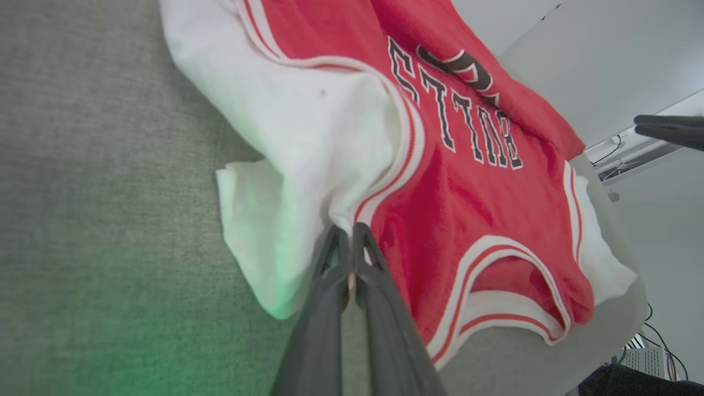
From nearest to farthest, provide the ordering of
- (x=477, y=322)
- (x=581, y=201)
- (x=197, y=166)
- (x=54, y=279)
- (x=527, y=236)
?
(x=54, y=279)
(x=197, y=166)
(x=477, y=322)
(x=527, y=236)
(x=581, y=201)

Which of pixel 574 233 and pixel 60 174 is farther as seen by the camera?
pixel 574 233

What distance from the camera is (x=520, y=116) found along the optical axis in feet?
0.906

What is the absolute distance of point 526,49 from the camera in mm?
718

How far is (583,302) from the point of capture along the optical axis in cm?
21.6

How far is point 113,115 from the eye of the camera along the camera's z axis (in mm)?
104

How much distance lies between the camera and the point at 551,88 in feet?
2.874

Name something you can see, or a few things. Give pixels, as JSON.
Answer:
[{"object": "white sleeve", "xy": [286, 165]}]

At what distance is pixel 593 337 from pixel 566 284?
0.093 metres

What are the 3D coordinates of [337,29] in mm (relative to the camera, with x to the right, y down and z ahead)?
(-8, -103, 173)

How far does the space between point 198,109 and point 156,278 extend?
7.4 centimetres

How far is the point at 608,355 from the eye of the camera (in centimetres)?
26.2

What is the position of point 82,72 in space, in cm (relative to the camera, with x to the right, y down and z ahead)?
(-10.9, -4.8, 10.5)

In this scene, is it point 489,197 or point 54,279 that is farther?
point 489,197

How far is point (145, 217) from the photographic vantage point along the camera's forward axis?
9.8 centimetres

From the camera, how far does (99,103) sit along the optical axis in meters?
0.104

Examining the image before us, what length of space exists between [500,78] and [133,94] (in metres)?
0.289
